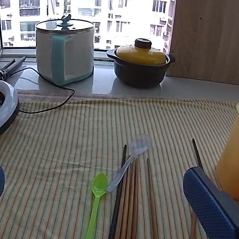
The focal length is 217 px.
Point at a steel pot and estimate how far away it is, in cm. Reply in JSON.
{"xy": [64, 51], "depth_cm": 50.7}
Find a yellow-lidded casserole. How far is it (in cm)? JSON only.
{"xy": [140, 60], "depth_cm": 55.5}
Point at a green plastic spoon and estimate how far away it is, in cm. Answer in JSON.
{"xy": [93, 221], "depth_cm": 25.9}
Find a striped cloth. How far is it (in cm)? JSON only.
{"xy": [38, 157], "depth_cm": 35.4}
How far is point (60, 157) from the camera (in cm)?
35.9
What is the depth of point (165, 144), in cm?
39.6
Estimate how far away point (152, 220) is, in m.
0.26
